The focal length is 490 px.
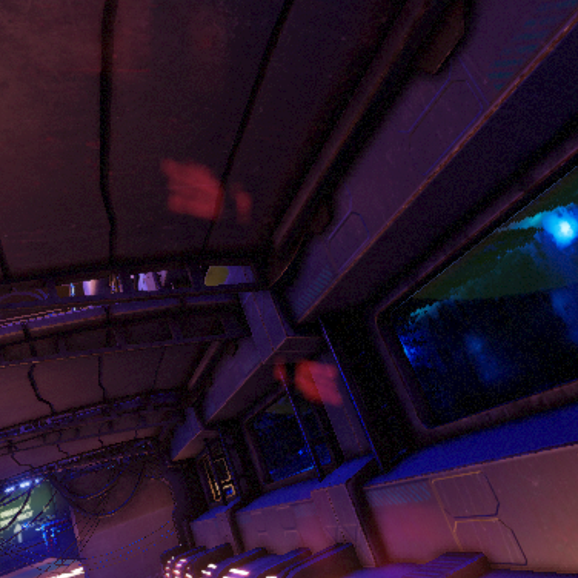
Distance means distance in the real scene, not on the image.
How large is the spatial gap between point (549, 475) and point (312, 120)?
8.62ft

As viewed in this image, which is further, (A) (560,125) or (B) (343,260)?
(B) (343,260)

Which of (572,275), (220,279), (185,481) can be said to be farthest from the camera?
(185,481)

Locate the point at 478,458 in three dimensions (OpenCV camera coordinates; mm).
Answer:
(1244, 1124, 3296)

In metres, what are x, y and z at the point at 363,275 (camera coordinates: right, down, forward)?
(0.63, -0.11, 4.27)

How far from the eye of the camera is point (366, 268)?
4.15 meters

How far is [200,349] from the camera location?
741 cm

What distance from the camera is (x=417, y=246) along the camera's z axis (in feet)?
12.8

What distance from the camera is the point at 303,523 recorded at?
236 inches

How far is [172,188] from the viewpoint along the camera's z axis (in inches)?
145

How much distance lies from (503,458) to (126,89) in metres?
3.10

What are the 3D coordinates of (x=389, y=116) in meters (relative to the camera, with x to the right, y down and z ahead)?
(0.66, -1.15, 3.35)

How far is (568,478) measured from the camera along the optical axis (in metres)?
2.68

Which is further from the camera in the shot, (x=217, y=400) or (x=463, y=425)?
(x=217, y=400)

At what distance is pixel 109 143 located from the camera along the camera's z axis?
3.07m

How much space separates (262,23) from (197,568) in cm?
872

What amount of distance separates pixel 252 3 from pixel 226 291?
2666 millimetres

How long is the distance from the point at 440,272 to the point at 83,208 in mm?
2884

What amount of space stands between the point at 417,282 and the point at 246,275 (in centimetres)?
219

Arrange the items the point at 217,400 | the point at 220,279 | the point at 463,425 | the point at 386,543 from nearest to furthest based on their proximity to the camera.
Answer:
the point at 463,425 → the point at 386,543 → the point at 217,400 → the point at 220,279

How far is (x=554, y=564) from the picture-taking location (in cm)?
286

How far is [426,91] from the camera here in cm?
304

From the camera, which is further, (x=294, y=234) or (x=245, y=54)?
(x=294, y=234)
